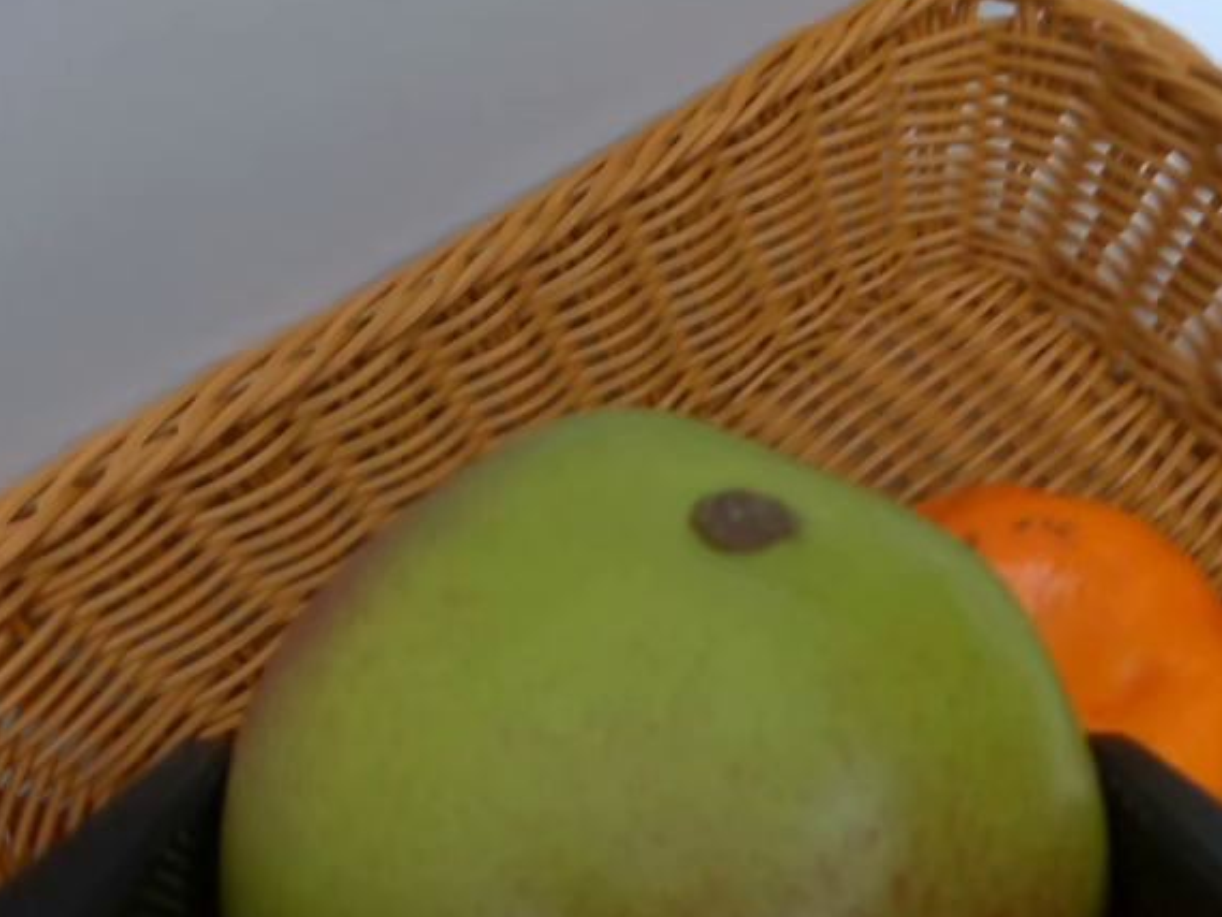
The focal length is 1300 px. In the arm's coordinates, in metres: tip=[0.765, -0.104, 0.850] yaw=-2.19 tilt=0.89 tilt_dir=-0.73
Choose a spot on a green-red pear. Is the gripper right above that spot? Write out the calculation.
Green-red pear: pixel (662, 735)
Spot straight below the gripper: (658, 779)
Offset right in the picture ≈ -0.006 m
Offset up in the picture ≈ -0.007 m (measured parallel to the ground, though from here the point appears above the landing spot)
Picture right, in the arm's axes = (cos(yaw), sin(yaw)) = (cos(-2.19), sin(-2.19)) = (-0.580, -0.814)
Picture up, in the arm's axes = (-sin(yaw), cos(yaw)) = (0.814, -0.580)
Move = offset right × picture right + offset up × picture up = -0.006 × (-0.580, -0.814) + (-0.007) × (0.814, -0.580) = (-0.002, 0.009) m
Goal = tip + move = (0.765, -0.104) + (-0.002, 0.009) = (0.763, -0.095) m
Length of the move = √((-0.002)² + 0.009²) = 0.009 m
Lined up (within 0.02 m)? 0.009 < 0.02, so yes
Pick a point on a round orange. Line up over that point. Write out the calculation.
Round orange: pixel (1113, 615)
Spot straight below the gripper: (658, 779)
Offset right in the picture ≈ 0.078 m
Offset up in the picture ≈ 0.040 m
Picture right, in the arm's axes = (cos(yaw), sin(yaw)) = (cos(-2.19), sin(-2.19)) = (-0.580, -0.814)
Picture up, in the arm's axes = (-sin(yaw), cos(yaw)) = (0.814, -0.580)
Move = offset right × picture right + offset up × picture up = 0.078 × (-0.580, -0.814) + 0.040 × (0.814, -0.580) = (-0.013, -0.087) m
Goal = tip + move = (0.765, -0.104) + (-0.013, -0.087) = (0.752, -0.191) m
Length of the move = √((-0.013)² + (-0.087)²) = 0.088 m
Lined up before the move (within 0.02 m)? 0.088 ≥ 0.02, so no
